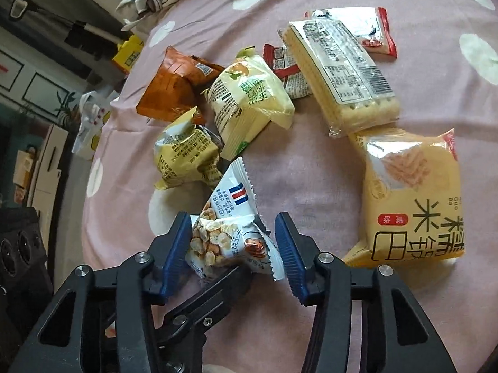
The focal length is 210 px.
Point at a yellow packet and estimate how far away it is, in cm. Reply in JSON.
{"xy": [185, 149], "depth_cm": 14.9}
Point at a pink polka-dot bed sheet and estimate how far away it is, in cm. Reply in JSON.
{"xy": [317, 184], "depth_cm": 13.7}
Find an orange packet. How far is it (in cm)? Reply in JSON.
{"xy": [169, 95], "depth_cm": 19.5}
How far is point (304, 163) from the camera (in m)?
0.15
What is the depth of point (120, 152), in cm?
27.3
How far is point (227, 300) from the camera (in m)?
0.10
